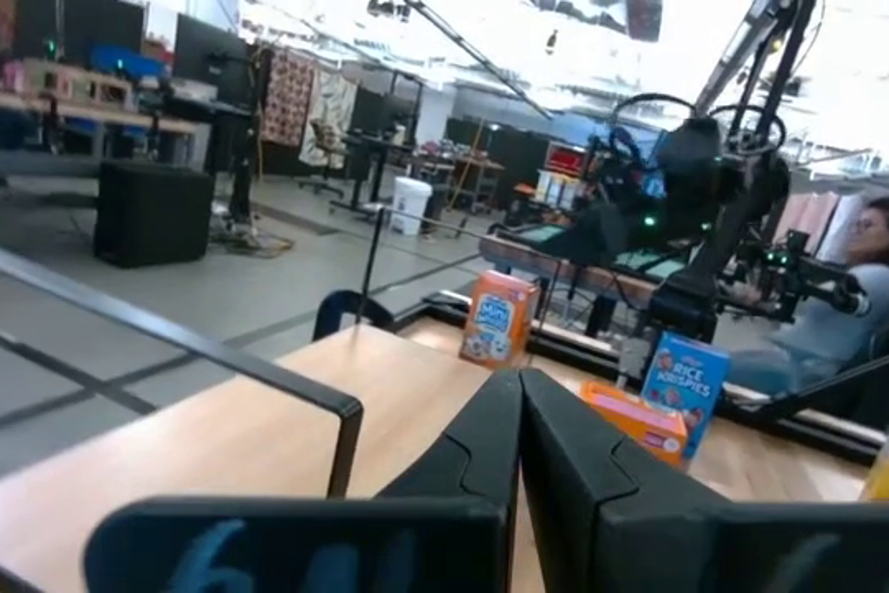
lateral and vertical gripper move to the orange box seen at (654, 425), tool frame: 10.7 centimeters to the right / 14.1 centimeters down.
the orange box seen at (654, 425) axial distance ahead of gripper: 20.5 centimeters.
